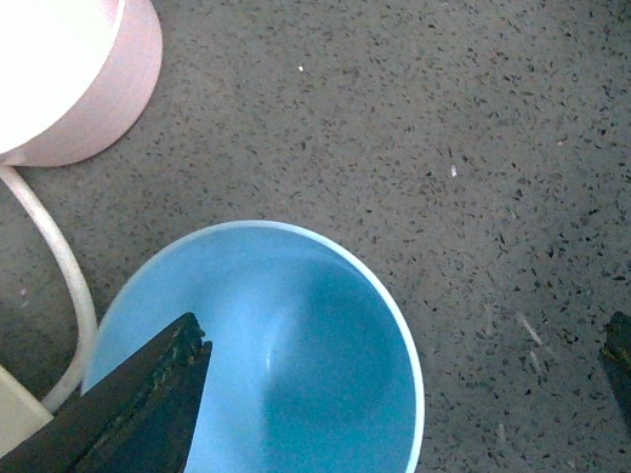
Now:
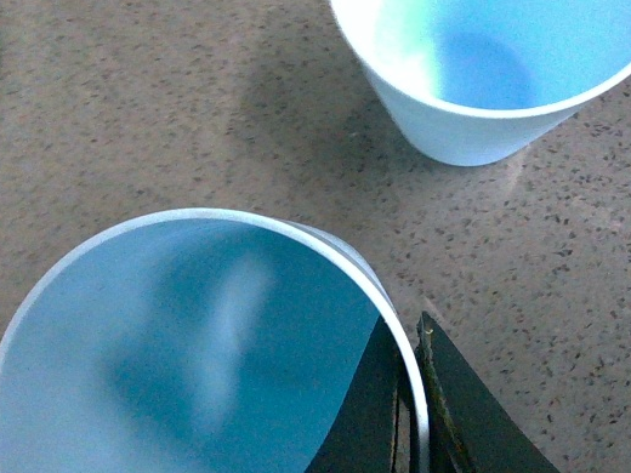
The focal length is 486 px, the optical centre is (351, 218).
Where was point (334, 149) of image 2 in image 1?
out of view
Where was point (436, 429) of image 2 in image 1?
on the gripper
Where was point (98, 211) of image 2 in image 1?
[399, 9]
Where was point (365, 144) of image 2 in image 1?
out of view
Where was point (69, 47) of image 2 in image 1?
out of view
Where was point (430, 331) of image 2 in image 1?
on the gripper
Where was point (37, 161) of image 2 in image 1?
out of view
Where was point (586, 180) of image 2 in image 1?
out of view
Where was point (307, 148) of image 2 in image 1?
out of view
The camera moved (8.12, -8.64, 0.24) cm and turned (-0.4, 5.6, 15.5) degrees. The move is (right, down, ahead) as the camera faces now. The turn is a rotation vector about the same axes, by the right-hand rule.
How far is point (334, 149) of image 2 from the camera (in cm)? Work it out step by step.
In image 1: out of view, so can't triangulate
Depth by eye ≈ 19.1 cm
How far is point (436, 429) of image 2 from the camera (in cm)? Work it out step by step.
In image 1: it moves with the camera, so can't triangulate
Depth by eye ≈ 7.5 cm
